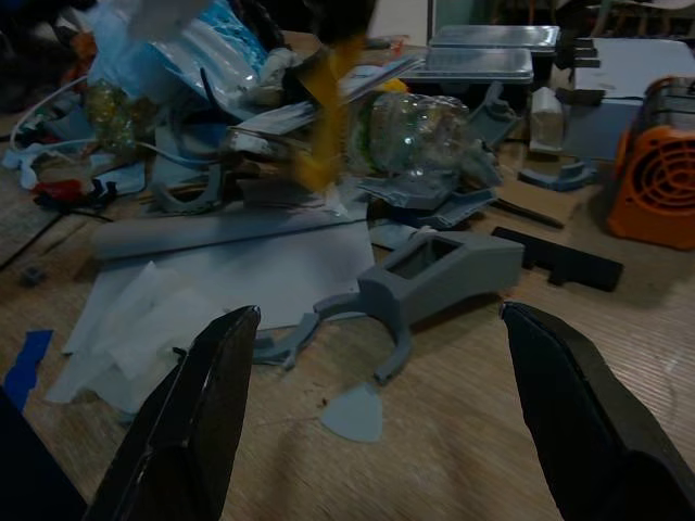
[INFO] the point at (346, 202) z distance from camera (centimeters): 33.8
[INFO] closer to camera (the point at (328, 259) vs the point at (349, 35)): point at (349, 35)
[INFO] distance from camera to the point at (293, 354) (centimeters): 23.5
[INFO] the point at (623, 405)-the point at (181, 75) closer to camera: point at (623, 405)
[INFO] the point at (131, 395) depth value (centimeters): 21.2
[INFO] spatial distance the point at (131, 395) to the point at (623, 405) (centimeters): 21.0
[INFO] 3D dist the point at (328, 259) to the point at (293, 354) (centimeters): 8.1
